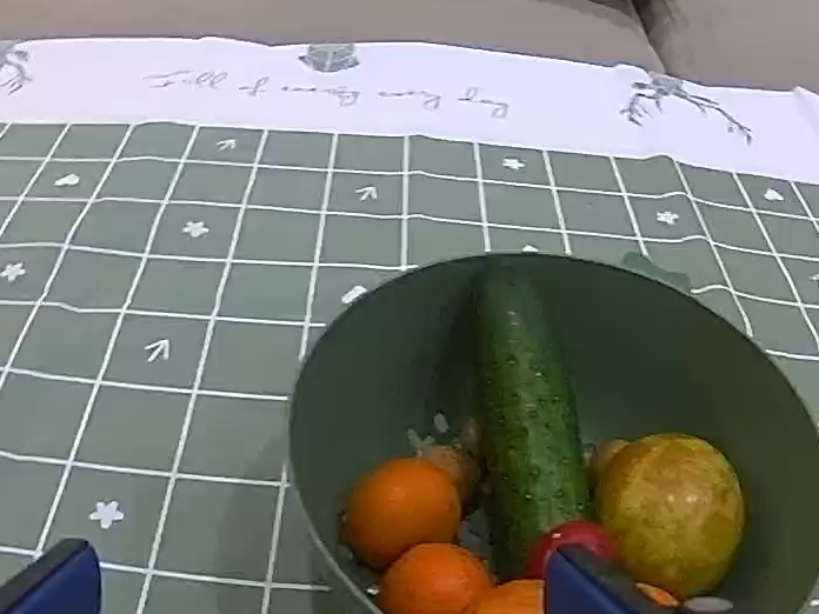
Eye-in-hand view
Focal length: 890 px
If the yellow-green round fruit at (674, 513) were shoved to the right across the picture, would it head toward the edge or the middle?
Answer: the edge
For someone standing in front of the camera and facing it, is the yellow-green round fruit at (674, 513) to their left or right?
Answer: left
